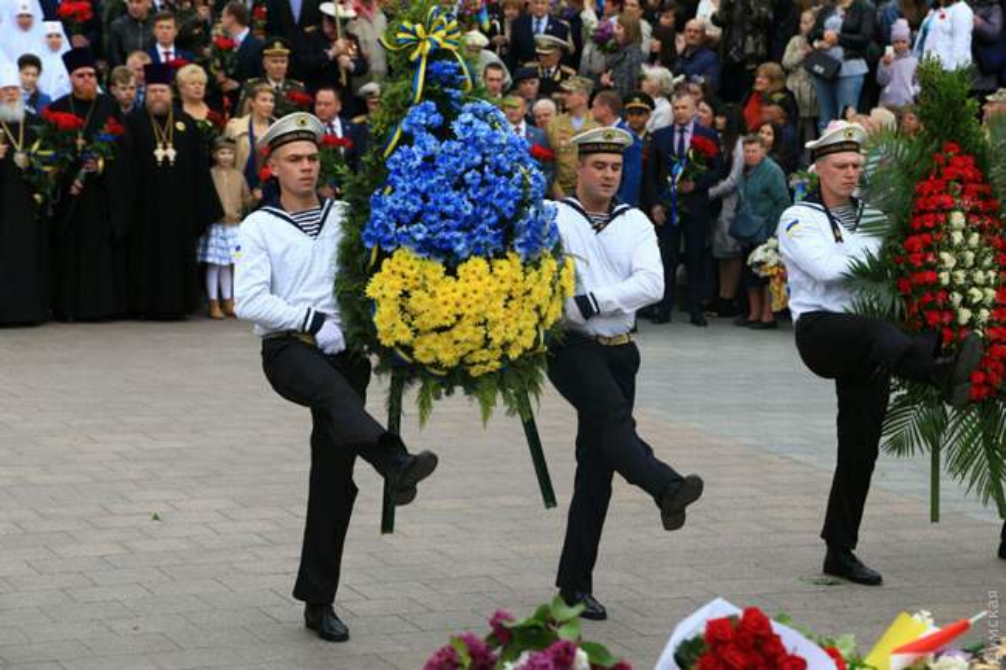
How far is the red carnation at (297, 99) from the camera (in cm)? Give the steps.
Endpoints: (288, 93), (312, 106)
Physical size ≈ 24.2 cm
Size in pixels = √((312 - 288)² + (106 - 93)²) = 27 px
Focal length ≈ 1890 px
Distance from the camera = focal length · physical size / size in pixels = 1890 · 24.2 / 27 = 1694.0 cm
